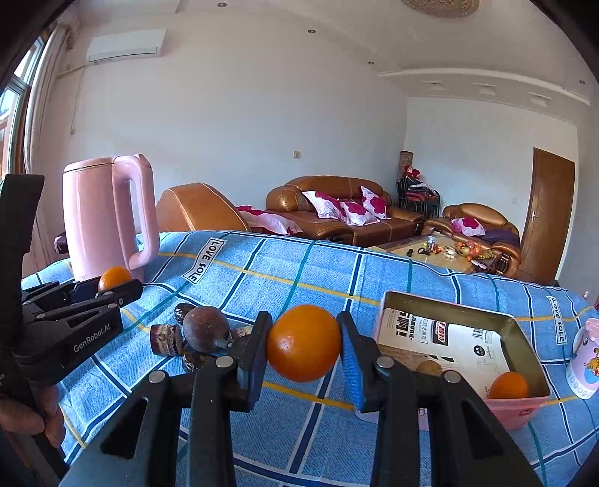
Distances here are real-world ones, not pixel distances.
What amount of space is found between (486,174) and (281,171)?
134.51 inches

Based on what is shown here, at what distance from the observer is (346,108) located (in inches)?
110.76

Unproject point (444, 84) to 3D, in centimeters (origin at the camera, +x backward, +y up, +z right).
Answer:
(-245.7, 290.9, 238.6)

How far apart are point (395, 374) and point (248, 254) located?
313 millimetres

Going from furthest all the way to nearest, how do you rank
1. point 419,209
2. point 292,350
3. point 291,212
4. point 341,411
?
point 419,209 > point 291,212 > point 341,411 > point 292,350

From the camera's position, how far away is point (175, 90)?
1516mm

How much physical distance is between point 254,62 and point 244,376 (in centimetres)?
288.7

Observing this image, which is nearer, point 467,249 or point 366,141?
point 467,249

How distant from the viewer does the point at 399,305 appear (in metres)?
0.27

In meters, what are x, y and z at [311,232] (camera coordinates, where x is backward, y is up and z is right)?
(-1.932, 0.214, 0.081)

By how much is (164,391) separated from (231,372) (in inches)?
1.00

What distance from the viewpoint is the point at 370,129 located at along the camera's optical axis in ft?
10.58

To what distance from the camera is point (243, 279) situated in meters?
0.33

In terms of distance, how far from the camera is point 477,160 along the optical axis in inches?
112.53

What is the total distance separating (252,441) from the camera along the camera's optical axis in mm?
128

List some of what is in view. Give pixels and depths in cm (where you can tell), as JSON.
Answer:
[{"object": "brown fruits", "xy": [204, 329], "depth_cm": 19.7}, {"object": "tin", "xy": [521, 329]}]

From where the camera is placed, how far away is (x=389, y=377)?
6.5 cm

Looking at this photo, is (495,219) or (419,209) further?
(419,209)
